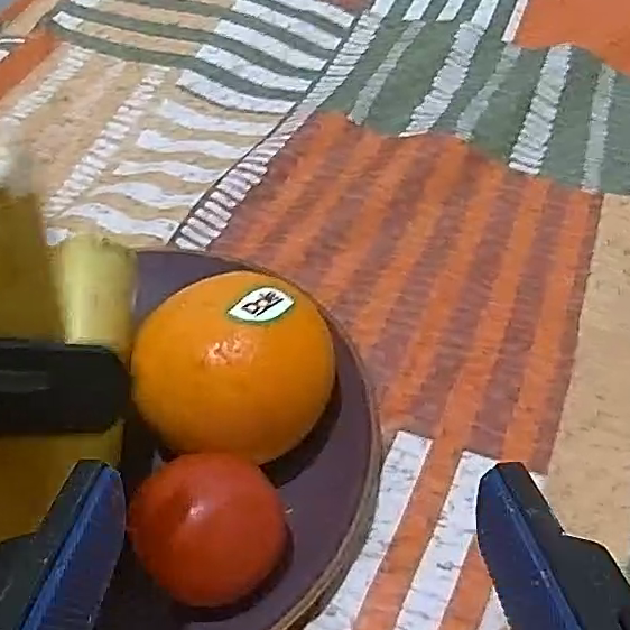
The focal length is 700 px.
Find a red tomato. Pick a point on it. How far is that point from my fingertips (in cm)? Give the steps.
Where the fingertips would meet: pixel (301, 500), depth ≈ 12.9 cm
Red tomato: pixel (206, 524), depth ≈ 17.6 cm
Ahead = object depth - fingertip depth = 17.6 - 12.9 = 4.7 cm
Right of the fingertips ≈ -2.5 cm
Down from the fingertips ≈ 2.0 cm
Straight-line distance = √(ahead² + right² + down²) = √(4.7² + (-2.5)² + 2.0²) = 5.7 cm
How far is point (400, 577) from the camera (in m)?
0.200
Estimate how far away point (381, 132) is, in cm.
36.7
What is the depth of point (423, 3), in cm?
45.1
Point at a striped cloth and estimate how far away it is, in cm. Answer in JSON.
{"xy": [525, 154], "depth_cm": 35.8}
